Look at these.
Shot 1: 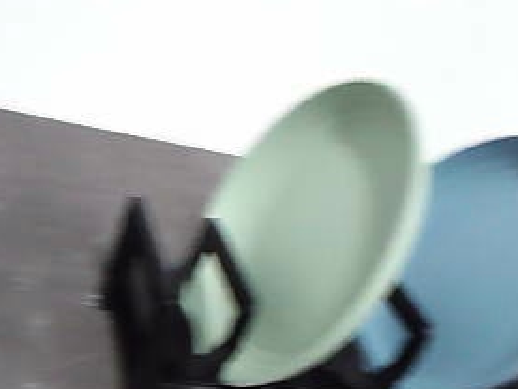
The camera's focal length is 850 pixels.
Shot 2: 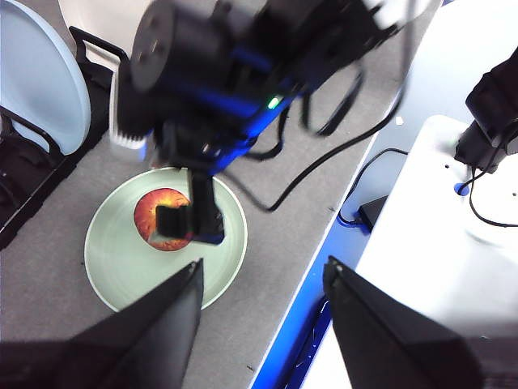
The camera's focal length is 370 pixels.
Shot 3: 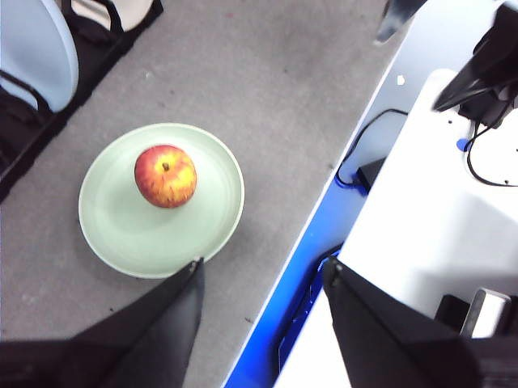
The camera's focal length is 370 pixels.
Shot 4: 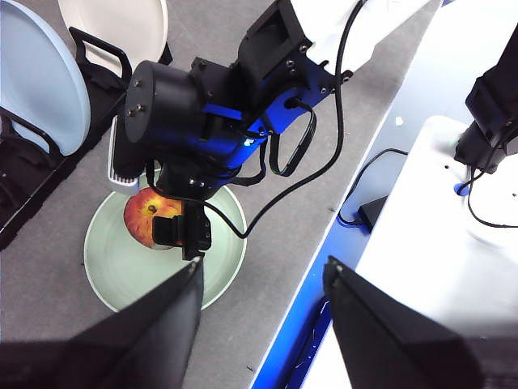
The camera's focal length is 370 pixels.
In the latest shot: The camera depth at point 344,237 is 127.9 cm.
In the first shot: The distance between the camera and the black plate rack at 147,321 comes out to 45.5 cm.
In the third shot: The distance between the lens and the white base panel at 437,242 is 45.1 cm.
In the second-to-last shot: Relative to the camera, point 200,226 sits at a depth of 46.1 cm.
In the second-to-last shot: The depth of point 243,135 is 50.5 cm.
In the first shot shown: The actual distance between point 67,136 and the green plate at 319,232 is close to 34.0 cm.
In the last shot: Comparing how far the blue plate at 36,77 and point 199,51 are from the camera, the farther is point 199,51.
